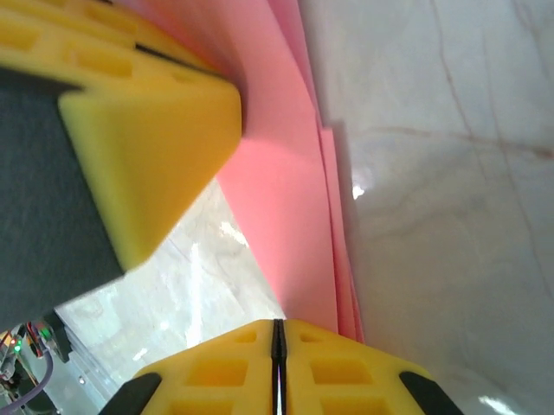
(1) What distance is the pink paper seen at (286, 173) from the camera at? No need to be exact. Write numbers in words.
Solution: Seven centimetres
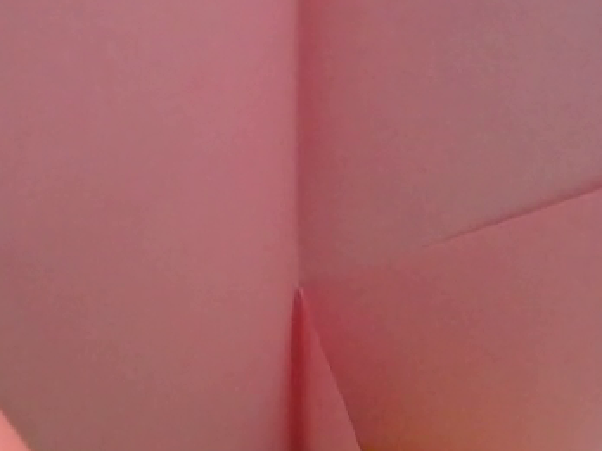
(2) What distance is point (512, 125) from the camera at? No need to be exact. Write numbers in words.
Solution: Eight centimetres
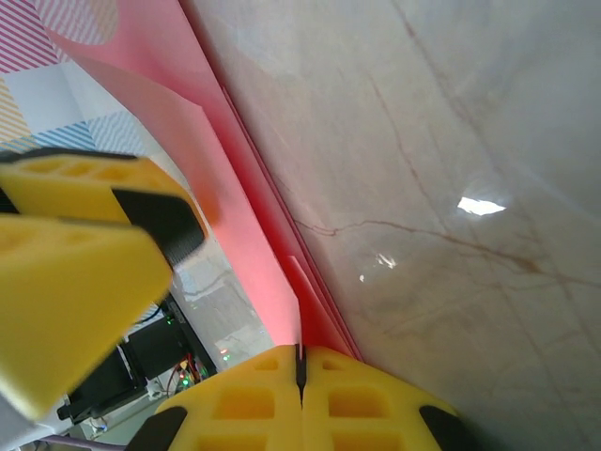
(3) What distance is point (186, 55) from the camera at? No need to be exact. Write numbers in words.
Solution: Nine centimetres
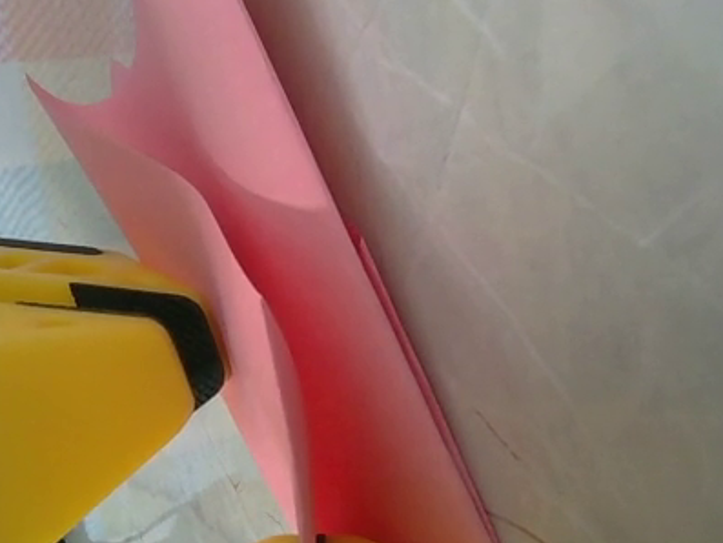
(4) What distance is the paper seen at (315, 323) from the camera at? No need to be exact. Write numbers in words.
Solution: Nine centimetres
